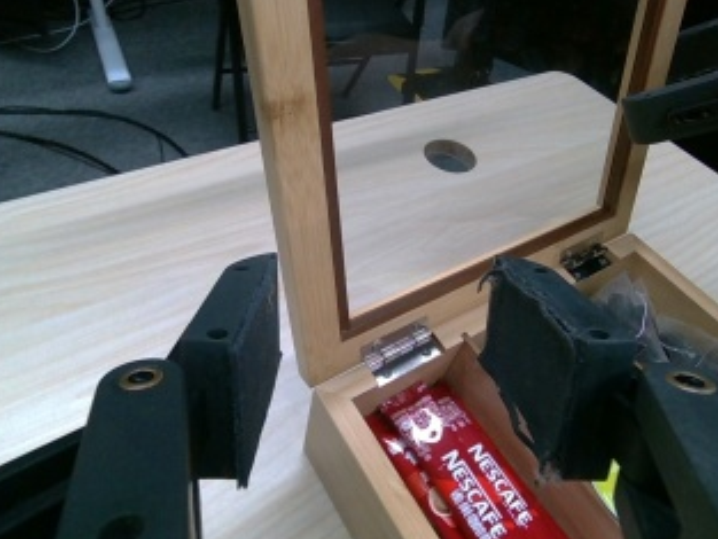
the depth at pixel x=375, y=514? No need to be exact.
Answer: around 20 centimetres
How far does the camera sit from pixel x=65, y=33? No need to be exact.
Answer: around 165 centimetres
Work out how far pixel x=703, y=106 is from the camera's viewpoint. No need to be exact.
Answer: around 22 centimetres
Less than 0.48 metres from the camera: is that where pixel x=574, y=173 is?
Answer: yes
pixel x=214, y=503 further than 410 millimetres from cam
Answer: no
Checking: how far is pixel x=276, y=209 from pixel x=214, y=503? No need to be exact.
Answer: around 16 centimetres
